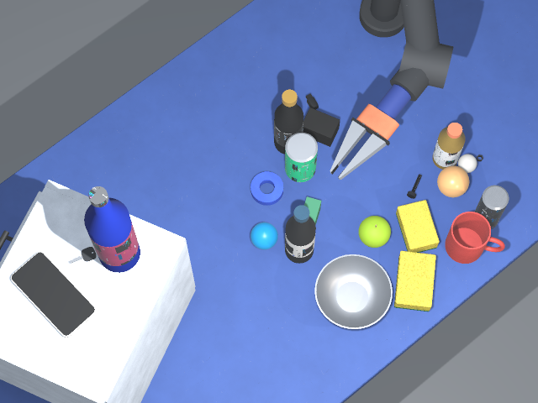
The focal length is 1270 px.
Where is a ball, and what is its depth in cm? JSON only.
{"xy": [467, 163], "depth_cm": 264.8}
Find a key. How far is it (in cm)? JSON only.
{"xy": [86, 255], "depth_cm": 229.0}
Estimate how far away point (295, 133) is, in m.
2.594
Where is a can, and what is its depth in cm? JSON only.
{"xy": [301, 157], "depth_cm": 256.3}
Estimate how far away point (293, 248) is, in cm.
252.7
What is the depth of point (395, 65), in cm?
276.9
